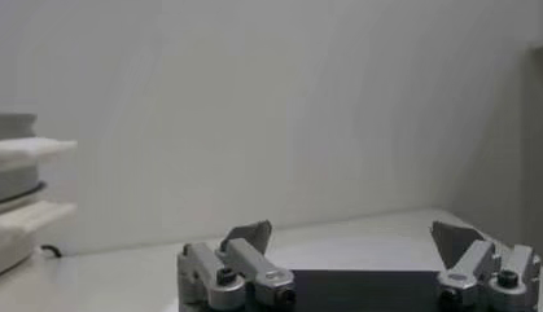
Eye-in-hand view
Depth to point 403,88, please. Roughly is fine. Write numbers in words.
twenty-eight inches
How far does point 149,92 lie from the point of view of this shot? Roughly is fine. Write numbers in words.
twenty-eight inches
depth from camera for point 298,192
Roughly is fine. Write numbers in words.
twenty-nine inches
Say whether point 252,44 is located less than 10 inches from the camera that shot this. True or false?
false
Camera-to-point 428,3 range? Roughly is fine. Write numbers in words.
twenty-eight inches
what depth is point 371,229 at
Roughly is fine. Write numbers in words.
twenty-seven inches
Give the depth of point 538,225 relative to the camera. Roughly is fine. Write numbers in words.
thirty inches
